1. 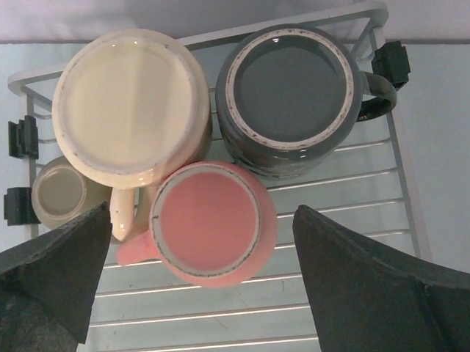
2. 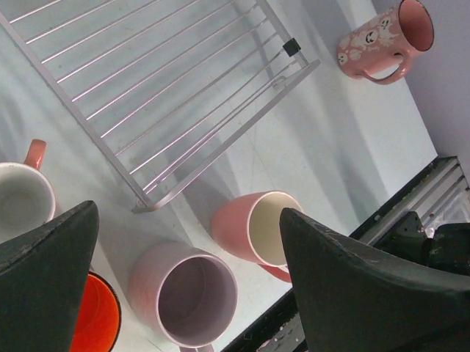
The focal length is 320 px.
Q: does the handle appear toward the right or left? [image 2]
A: left
